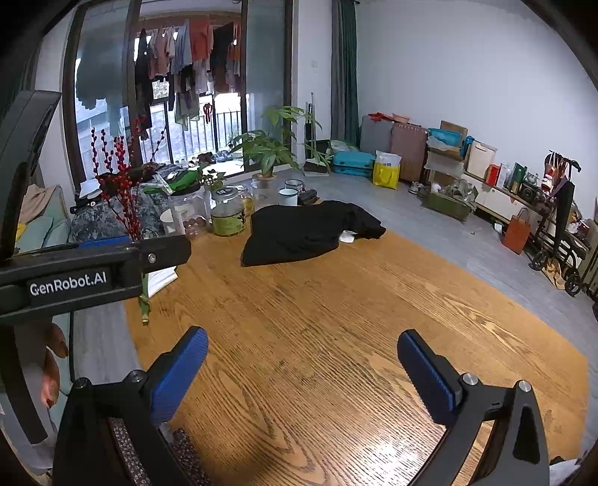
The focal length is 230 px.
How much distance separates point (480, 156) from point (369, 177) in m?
1.27

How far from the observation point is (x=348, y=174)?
2.46 meters

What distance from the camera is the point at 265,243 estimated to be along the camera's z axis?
1.846 feet

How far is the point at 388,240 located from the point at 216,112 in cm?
310.8

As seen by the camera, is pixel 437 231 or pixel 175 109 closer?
pixel 437 231

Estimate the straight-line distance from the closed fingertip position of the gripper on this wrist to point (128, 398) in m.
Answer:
0.10

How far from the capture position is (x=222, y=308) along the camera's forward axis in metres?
0.43

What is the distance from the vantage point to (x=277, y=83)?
79.53 inches

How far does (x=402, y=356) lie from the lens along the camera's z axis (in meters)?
0.10

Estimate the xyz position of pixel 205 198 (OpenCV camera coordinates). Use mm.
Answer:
(-271, -181, 610)

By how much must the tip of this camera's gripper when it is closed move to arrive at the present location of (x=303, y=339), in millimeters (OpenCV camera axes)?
(5, 97, 255)

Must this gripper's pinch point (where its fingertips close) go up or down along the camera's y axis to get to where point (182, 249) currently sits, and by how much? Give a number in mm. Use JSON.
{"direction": "up", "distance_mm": 45}

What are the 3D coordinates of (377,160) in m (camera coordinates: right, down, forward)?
(0.786, -1.020, 2.088)

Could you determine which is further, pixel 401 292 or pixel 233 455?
pixel 401 292

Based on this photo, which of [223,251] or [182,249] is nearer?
[182,249]

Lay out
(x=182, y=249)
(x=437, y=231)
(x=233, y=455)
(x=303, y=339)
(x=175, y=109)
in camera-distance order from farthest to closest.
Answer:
(x=175, y=109), (x=437, y=231), (x=303, y=339), (x=233, y=455), (x=182, y=249)

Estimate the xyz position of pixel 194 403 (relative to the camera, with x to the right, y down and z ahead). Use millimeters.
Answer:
(-161, 217, 278)

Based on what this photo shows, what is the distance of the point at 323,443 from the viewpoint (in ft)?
0.79

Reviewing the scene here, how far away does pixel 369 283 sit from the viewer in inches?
19.23

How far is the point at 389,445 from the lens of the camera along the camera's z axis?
0.23 meters

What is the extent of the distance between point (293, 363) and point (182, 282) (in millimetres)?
325

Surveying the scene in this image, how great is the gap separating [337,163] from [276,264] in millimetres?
2258

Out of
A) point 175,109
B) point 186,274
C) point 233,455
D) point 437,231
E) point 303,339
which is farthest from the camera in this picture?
point 175,109

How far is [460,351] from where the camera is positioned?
0.33 metres

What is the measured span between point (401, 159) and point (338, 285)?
2.31 m

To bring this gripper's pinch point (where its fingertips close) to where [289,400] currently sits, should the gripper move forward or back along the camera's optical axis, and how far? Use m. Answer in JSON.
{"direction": "forward", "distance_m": 0.167}

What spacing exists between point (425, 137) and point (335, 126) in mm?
1186
